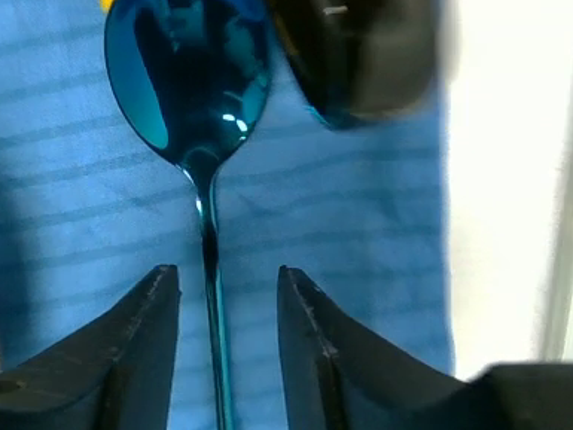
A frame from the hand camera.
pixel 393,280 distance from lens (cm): 17.2
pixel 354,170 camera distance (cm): 16.0
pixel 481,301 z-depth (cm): 18.6
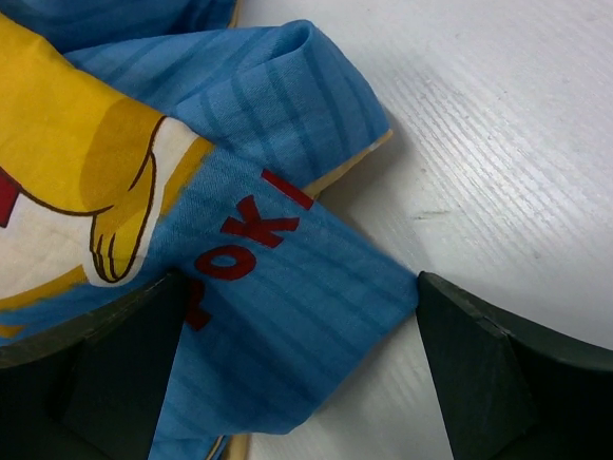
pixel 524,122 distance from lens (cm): 14.1
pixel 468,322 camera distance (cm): 10.0
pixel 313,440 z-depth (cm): 16.8
